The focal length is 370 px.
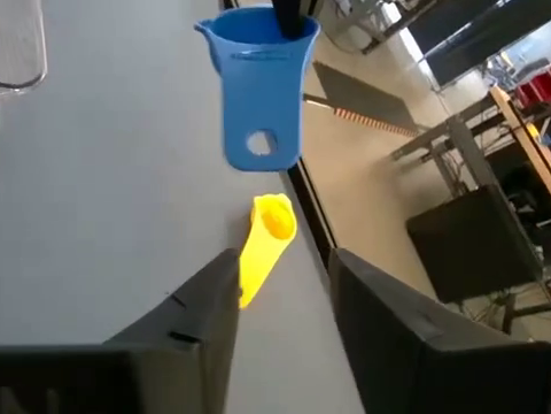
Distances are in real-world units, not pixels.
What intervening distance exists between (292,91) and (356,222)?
6.820 feet

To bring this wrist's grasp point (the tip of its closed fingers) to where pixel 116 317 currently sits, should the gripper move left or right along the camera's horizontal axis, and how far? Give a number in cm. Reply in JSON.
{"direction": "left", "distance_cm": 11.3}

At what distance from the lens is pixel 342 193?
7.221ft

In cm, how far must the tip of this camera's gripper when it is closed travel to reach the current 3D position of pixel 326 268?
32.0

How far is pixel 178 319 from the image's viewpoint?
0.065m

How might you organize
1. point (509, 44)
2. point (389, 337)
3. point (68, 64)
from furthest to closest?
point (509, 44)
point (68, 64)
point (389, 337)

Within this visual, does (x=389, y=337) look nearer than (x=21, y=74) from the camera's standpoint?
Yes

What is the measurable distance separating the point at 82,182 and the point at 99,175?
1.6 centimetres

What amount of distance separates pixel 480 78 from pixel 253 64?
497.1cm

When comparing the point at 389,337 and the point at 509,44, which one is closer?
the point at 389,337

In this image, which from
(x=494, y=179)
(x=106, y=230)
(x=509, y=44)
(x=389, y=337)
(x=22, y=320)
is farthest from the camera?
(x=509, y=44)

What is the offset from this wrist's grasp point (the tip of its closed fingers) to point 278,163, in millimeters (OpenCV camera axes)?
(-4, -34, 20)

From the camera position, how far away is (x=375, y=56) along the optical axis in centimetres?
370.7

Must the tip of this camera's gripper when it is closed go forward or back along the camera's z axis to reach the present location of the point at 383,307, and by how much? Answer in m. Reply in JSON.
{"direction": "back", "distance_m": 0.038}

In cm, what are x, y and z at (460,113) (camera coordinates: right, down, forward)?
(128.3, -64.9, 263.8)

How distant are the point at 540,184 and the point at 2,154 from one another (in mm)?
2885

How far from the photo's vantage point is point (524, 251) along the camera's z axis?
2090 millimetres

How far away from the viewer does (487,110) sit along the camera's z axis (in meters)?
2.637

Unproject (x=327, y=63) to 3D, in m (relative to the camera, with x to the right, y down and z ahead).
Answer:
(0.394, -1.089, 2.858)

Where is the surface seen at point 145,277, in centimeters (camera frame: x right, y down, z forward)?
(-9.8, 5.3, 27.4)

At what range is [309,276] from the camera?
398mm

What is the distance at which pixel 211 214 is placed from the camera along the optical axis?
1.139 ft

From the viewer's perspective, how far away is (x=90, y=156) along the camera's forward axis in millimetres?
290

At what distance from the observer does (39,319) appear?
0.709 feet

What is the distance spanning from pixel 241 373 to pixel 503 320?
9.469 ft

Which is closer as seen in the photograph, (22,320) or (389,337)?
(389,337)

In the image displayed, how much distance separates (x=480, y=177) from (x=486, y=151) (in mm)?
520
